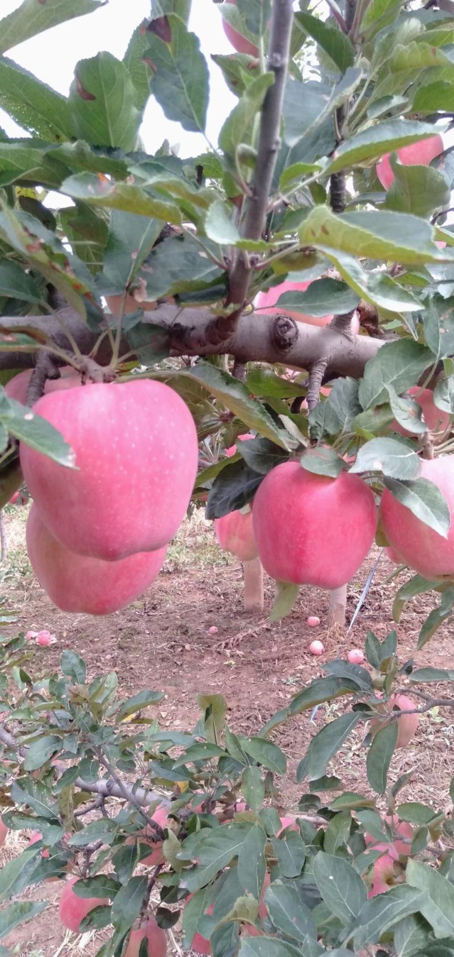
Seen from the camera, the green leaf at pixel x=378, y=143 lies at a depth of four hundred sixty-seven millimetres.
